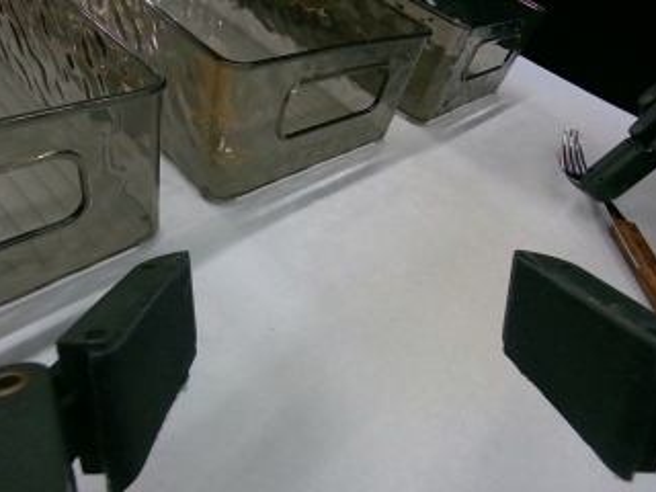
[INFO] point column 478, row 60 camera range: 35 centimeters
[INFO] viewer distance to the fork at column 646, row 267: 28 centimeters
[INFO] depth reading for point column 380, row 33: 29 centimeters
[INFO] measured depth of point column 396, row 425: 17 centimeters
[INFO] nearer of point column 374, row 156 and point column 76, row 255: point column 76, row 255
